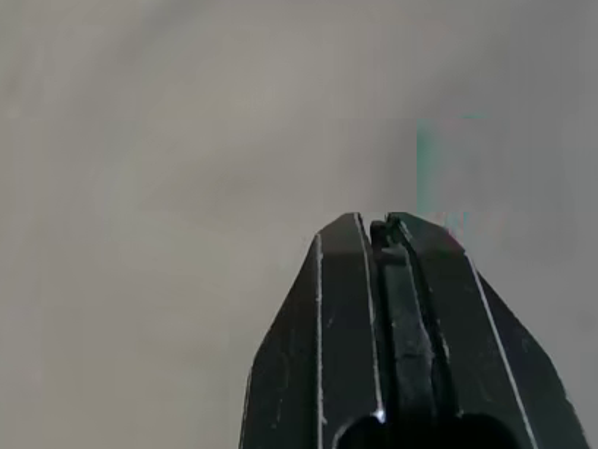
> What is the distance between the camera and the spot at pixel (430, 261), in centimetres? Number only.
7.3
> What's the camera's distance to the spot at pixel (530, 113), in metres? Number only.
0.123
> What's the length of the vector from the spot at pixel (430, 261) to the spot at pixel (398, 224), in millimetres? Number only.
13
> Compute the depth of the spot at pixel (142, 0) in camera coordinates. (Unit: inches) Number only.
5.4
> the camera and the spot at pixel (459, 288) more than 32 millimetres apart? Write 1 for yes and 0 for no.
1
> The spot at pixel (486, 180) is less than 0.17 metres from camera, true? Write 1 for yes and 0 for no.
1
